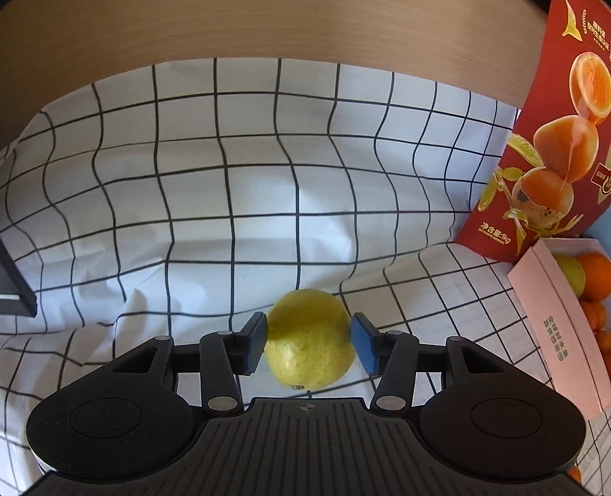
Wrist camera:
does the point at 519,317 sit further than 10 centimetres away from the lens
yes
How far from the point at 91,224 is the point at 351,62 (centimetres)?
23.7 centimetres
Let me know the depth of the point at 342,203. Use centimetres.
21.0 centimetres
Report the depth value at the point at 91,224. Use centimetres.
17.4 centimetres
